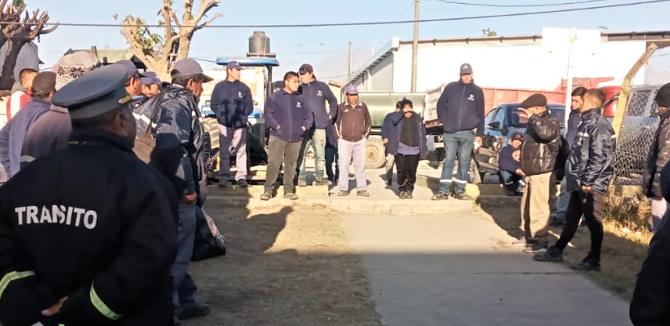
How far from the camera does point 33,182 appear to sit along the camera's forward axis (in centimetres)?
208

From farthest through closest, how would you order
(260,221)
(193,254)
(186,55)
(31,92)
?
(186,55) > (260,221) > (193,254) > (31,92)

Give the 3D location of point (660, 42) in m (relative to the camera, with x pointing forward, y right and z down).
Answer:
(33.44, 17.75, -6.56)

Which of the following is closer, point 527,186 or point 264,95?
point 527,186

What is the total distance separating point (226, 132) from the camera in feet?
32.1

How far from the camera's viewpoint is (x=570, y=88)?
9553 mm

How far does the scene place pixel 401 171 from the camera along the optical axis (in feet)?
33.2

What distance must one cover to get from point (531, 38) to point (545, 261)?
29.5m

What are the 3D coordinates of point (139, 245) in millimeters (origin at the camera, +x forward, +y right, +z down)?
(2024, -641, 271)

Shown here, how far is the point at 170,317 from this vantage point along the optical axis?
7.41 ft

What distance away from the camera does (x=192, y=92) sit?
491cm

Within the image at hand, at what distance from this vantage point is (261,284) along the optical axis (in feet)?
19.2

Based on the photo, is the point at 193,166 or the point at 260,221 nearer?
the point at 193,166

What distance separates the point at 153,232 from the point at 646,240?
715 centimetres

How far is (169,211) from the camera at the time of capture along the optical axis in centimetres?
214

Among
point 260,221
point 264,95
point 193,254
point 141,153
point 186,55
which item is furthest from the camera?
point 186,55

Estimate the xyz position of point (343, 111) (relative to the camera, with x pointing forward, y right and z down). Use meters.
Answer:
(10.12, 0.14, -0.84)

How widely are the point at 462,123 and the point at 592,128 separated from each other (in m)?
3.37

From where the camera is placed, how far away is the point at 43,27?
15.8m

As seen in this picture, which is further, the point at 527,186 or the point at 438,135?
the point at 438,135

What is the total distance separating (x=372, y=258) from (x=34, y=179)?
16.4ft

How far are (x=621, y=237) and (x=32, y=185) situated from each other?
24.5 feet

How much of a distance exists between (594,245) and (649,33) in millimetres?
32337
